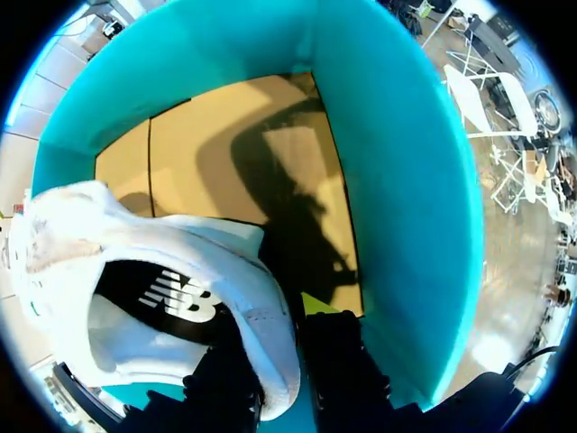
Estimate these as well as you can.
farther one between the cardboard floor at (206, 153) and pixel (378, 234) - The cardboard floor at (206, 153)
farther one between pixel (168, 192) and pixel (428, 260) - Pixel (168, 192)
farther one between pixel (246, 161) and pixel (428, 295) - Pixel (246, 161)
